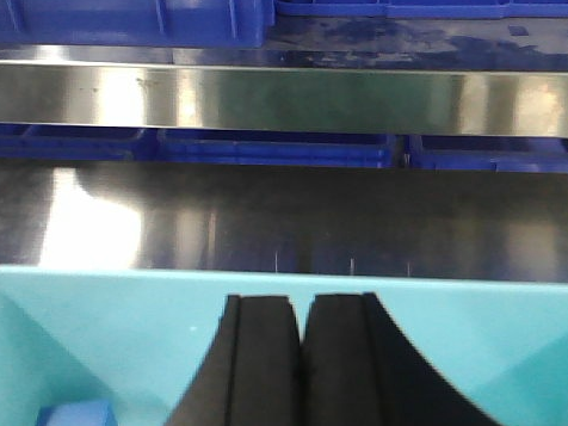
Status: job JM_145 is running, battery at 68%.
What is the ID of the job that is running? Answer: The running job's ID is JM_145.
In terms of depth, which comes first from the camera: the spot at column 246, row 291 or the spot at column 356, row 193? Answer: The spot at column 246, row 291
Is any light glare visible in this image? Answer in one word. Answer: Yes
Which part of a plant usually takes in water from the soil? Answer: The roots usually take in water from the soil.
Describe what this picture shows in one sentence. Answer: Dark gripper fingers reach over a pale turquoise tub with a blue object in its corner, with shiny metal surfaces and dark blue bins behind it.
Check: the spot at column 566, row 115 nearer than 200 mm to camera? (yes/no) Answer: No
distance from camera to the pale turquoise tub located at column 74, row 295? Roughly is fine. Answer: 305 mm
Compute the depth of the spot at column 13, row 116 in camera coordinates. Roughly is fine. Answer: 515 mm
